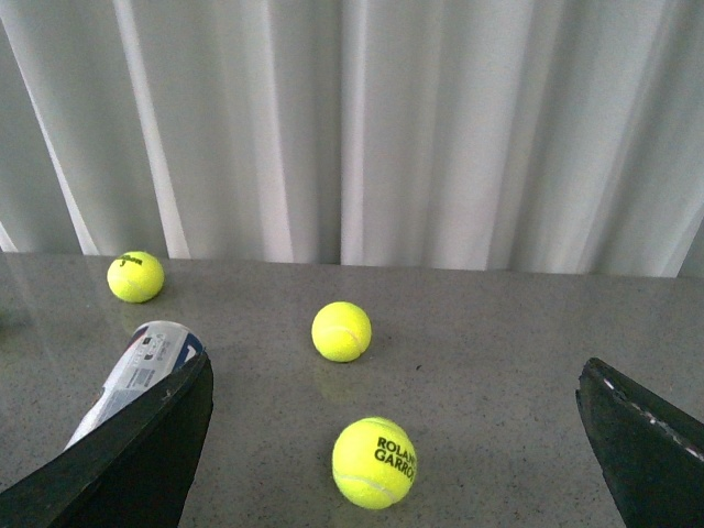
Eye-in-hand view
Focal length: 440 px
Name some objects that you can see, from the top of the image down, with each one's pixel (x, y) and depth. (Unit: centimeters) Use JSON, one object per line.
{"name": "yellow tennis ball", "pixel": [133, 276], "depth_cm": 56.4}
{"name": "yellow tennis ball", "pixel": [341, 331], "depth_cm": 47.3}
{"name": "yellow tennis ball", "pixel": [374, 461], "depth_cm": 32.6}

